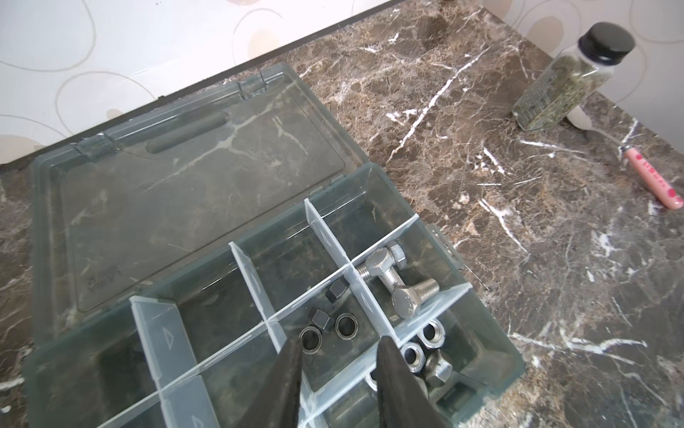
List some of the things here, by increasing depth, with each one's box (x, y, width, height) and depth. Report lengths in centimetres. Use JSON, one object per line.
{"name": "silver hex nut", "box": [425, 350, 28, 37], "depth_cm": 19.3}
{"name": "silver hex bolt", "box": [392, 279, 48, 40], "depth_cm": 20.0}
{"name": "silver hex bolt", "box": [357, 247, 49, 47], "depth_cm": 20.3}
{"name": "metal ring washer", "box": [400, 342, 26, 32], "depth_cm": 20.3}
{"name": "black square nut", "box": [309, 308, 25, 23], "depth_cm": 20.5}
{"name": "metal ring washer", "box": [418, 319, 28, 30], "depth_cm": 21.1}
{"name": "black square nut", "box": [325, 279, 23, 25], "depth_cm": 21.3}
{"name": "clear plastic organizer box", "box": [24, 65, 500, 363], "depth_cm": 24.0}
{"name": "glass spice jar", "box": [512, 22, 123, 109], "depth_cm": 25.2}

